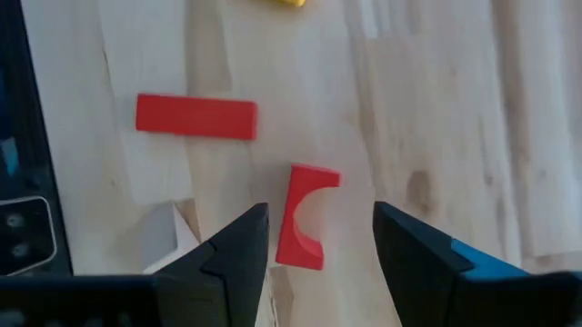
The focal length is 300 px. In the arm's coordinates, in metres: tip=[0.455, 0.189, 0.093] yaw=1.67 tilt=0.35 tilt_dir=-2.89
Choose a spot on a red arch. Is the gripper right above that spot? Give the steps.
Red arch: at (290, 220)
Where the gripper would land: (320, 192)
Error right in the image ≈ -0.018 m
Error up in the image ≈ -0.017 m
Image right, in the arm's axes = (cos(yaw), sin(yaw)) = (cos(1.67), sin(1.67)) = (-0.099, 0.995)
Image up, in the arm's axes = (-sin(yaw), cos(yaw)) = (-0.995, -0.099)
Move = error right * image right + error up * image up = -0.018 * (-0.099, 0.995) + (-0.017) * (-0.995, -0.099) = (0.019, -0.016) m
New position = tip + move = (0.455, 0.189) + (0.019, -0.016) = (0.474, 0.173) m
Distance to move = sqrt(0.019^2 + (-0.016)^2) = 0.025 m
Lined up (within 0.02 m)? 0.025 >= 0.02, so no
